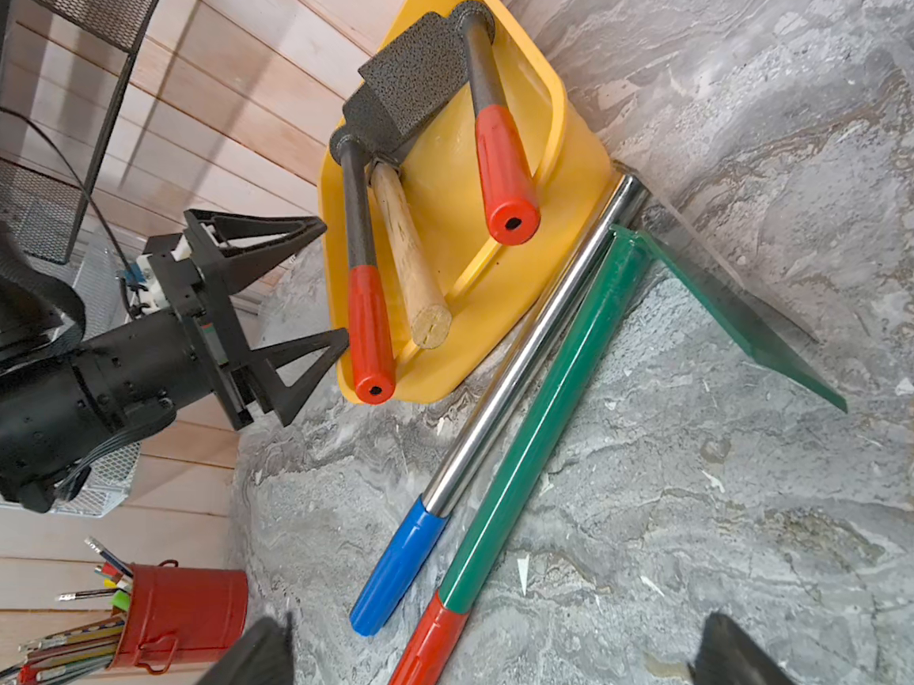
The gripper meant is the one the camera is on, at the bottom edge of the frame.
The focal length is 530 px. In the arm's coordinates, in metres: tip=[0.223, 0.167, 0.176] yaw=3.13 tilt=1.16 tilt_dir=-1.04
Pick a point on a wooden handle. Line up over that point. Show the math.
Wooden handle: at (427, 310)
Spot straight below the gripper: (853, 634)
Error right in the picture ≈ -0.139 m
Error up in the picture ≈ 0.145 m
Picture right, in the arm's axes = (cos(yaw), sin(yaw)) = (cos(3.13), sin(3.13)) = (-1.000, 0.012)
Picture up, in the arm's axes = (-sin(yaw), cos(yaw)) = (-0.012, -1.000)
Move = error right × picture right + error up × picture up = -0.139 × (-1.000, 0.012) + 0.145 × (-0.012, -1.000) = (0.137, -0.147) m
Goal = tip + move = (0.223, 0.167) + (0.137, -0.147) = (0.360, 0.020) m
Length of the move = √(0.137² + (-0.147)²) = 0.201 m
Lined up before the move (within 0.02 m)? 0.201 ≥ 0.02, so no
